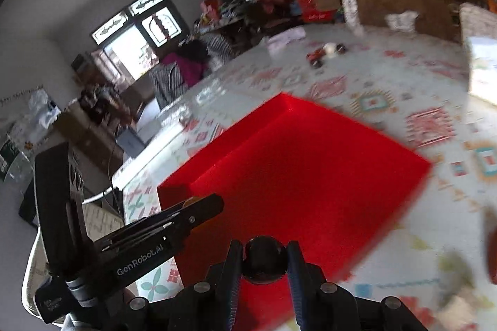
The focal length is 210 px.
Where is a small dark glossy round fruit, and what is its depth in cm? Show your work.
Location: (264, 258)
Edges: (265, 235), (265, 284)
Apparent size = 284 - 235 = 49 px
Actual size ~ 2.7 cm
Depth = focal length * actual size / apparent size = 210 * 2.7 / 49 = 11.6 cm
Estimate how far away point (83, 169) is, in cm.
167.2
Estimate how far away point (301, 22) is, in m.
2.52
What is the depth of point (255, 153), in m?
0.28
